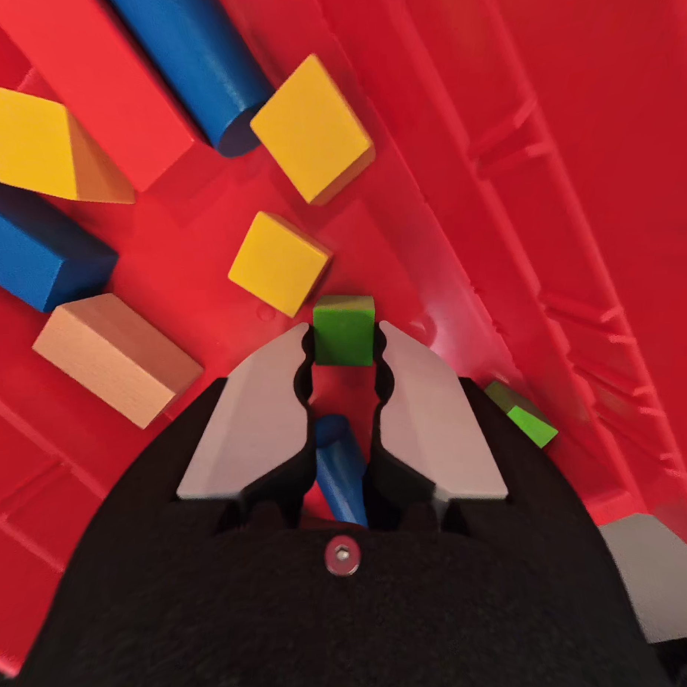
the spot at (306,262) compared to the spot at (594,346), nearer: spot at (594,346)
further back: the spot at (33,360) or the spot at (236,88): spot at (33,360)
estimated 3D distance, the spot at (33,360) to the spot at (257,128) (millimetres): 146
